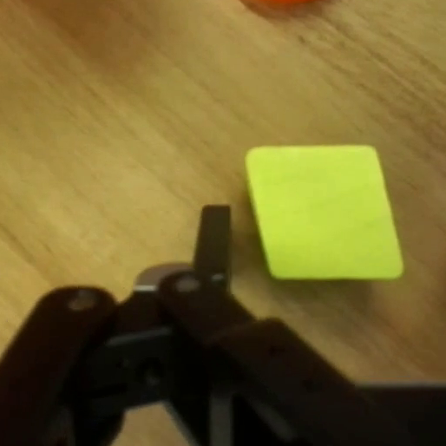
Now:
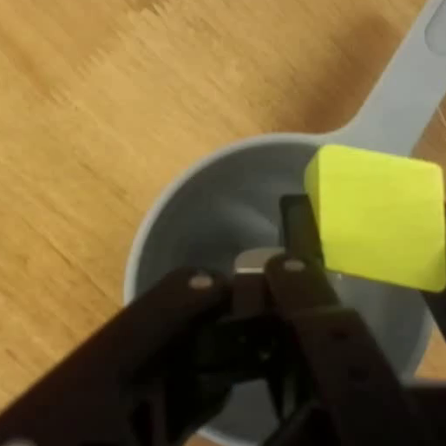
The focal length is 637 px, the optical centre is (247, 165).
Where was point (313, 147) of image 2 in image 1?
moved
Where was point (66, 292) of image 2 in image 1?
out of view
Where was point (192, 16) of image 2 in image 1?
out of view
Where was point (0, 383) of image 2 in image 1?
out of view
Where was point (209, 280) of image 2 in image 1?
on the gripper
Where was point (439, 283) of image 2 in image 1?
on the gripper
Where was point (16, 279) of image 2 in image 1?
out of view
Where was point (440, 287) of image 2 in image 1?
on the gripper
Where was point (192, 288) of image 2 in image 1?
on the gripper
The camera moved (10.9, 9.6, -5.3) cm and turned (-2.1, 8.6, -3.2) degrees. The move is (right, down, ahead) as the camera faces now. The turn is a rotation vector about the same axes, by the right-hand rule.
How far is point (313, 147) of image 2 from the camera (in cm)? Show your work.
In image 1: it moved, so can't triangulate
Depth by eye ≈ 17.3 cm
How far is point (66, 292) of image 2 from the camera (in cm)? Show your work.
In image 1: out of view, so can't triangulate
Depth by eye ≈ 22.0 cm
